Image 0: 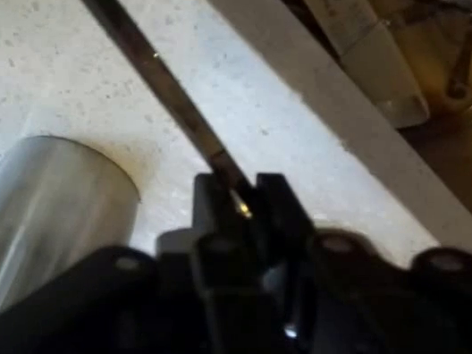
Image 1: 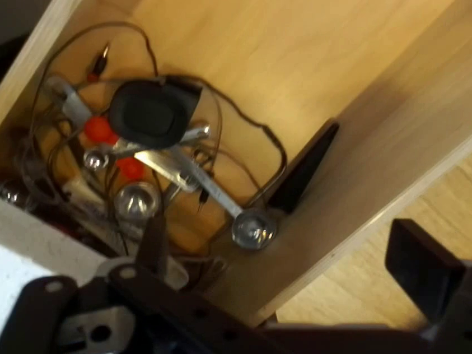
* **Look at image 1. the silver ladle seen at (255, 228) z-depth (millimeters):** 375
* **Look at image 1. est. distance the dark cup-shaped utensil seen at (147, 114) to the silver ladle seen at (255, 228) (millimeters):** 144
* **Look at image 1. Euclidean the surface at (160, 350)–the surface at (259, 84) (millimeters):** 259
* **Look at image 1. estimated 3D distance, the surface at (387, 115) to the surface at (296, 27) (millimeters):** 106
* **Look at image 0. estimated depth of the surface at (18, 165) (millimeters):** 321
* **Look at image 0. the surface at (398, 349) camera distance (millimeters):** 98
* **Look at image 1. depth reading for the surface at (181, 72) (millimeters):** 310
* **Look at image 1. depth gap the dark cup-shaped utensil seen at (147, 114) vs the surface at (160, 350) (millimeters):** 209
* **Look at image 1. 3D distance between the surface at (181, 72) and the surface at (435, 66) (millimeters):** 195
